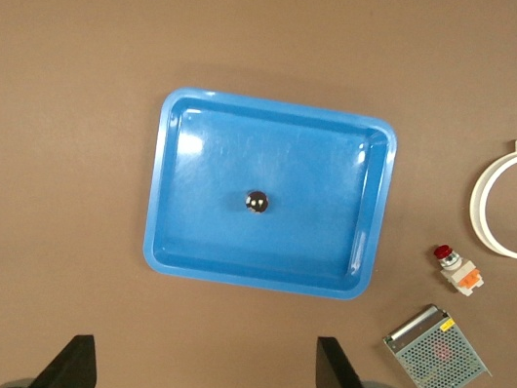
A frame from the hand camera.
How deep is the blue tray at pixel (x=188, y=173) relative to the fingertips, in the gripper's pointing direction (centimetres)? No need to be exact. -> ~40 centimetres
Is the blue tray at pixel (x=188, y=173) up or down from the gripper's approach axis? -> Up
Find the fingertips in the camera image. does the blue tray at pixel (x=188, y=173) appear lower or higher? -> Higher
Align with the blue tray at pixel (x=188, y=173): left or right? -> Left
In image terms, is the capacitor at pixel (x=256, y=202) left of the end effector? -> No
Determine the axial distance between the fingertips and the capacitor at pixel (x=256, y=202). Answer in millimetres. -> ~357 millimetres
